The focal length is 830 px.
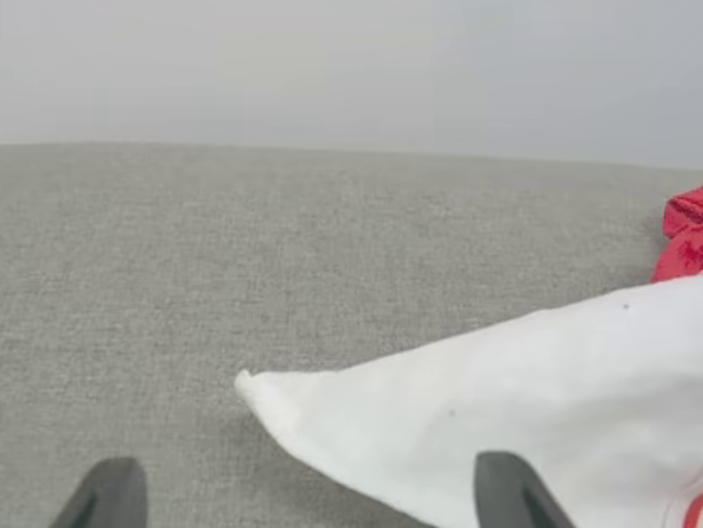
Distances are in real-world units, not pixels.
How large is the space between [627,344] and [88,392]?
16.1 centimetres

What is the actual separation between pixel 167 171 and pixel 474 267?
0.15 meters

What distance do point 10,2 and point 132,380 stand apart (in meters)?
0.34

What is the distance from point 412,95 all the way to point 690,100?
19.0 cm

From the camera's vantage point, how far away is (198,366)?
264mm

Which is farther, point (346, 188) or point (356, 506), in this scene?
point (346, 188)

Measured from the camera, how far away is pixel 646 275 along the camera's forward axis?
30.8cm

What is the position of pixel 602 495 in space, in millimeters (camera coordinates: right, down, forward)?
(61, 56, 198)

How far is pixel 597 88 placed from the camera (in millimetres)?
569

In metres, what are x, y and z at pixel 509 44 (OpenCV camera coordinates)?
(0.101, -0.139, 0.547)

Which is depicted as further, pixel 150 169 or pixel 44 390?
pixel 150 169

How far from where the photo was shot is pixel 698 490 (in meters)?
0.20

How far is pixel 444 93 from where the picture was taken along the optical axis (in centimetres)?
56.2

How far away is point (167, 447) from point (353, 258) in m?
0.11

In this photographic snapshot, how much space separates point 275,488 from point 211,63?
374mm

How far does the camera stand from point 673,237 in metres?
0.31

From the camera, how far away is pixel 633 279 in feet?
1.00

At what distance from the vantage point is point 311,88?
55.4 centimetres

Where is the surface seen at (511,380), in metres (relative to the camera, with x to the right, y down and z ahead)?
(0.037, 0.027, 0.191)

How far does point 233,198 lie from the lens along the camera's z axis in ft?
1.14
